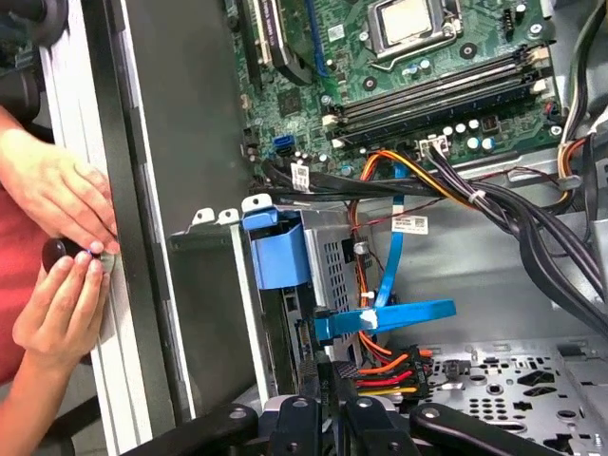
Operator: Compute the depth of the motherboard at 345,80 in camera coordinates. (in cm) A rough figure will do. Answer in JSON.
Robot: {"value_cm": 31}
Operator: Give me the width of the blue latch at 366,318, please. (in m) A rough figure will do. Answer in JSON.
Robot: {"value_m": 0.01}
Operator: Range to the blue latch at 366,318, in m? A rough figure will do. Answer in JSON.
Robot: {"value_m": 0.15}
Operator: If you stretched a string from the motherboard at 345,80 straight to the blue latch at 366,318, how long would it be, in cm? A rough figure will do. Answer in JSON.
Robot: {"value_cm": 23}
